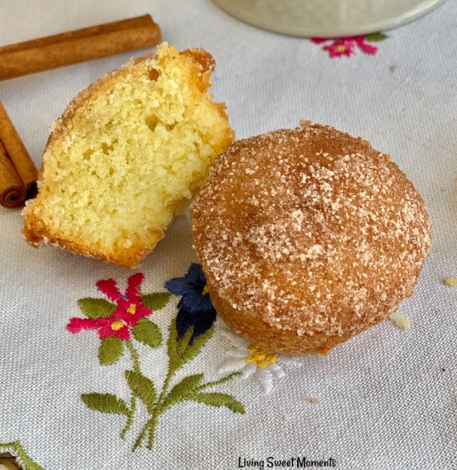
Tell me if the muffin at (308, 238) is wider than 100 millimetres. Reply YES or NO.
NO
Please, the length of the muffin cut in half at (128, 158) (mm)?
Lengthwise, the muffin cut in half at (128, 158) comes in at around 59 millimetres.
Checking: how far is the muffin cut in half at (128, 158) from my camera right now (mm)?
Seen from the camera, the muffin cut in half at (128, 158) lies at a depth of 196 millimetres.
